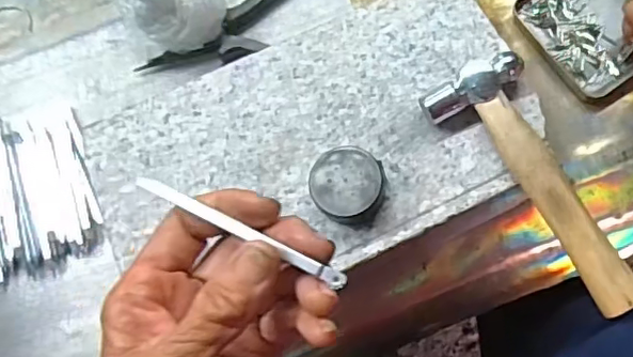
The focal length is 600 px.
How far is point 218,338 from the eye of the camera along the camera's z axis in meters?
0.22

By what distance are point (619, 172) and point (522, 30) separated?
0.12m

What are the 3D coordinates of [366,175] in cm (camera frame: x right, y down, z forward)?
(2.7, -0.1, 31.0)

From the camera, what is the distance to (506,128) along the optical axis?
0.31 meters

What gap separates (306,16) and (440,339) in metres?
0.60

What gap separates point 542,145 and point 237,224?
0.553ft

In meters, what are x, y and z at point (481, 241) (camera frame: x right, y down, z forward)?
(0.111, 0.042, 0.391)

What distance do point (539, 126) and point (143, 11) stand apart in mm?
266

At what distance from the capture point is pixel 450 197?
12.63 inches

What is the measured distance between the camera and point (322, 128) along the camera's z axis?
1.128 ft

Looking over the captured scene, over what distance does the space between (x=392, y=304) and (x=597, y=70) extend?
221 mm

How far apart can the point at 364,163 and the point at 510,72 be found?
0.321 feet

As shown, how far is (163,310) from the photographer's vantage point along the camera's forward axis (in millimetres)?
236

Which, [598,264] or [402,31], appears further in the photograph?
[402,31]

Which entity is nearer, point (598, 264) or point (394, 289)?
point (598, 264)

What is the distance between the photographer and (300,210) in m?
0.33

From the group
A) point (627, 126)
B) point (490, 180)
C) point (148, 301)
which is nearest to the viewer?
point (148, 301)

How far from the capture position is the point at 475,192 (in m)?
0.32

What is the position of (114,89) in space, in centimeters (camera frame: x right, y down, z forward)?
(-14.1, -6.5, 46.2)

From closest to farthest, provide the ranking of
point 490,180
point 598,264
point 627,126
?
point 598,264 < point 490,180 < point 627,126

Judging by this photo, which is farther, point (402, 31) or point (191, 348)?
point (402, 31)

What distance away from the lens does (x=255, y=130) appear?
0.35 metres

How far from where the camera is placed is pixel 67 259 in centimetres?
43.1
